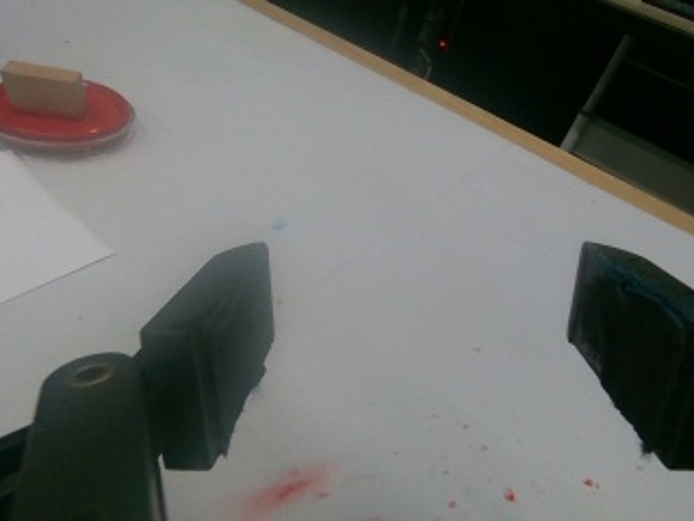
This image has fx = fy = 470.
Of the spot at pixel 688,415 and the spot at pixel 610,103, the one sitting further away is the spot at pixel 610,103.
Of the spot at pixel 684,55 and the spot at pixel 473,467, the one sitting further away is the spot at pixel 684,55.
Of the spot at pixel 317,42 and the spot at pixel 68,213, the one sitting further away is the spot at pixel 317,42.
The spot at pixel 610,430 has a depth from the camera of 21.1 centimeters.
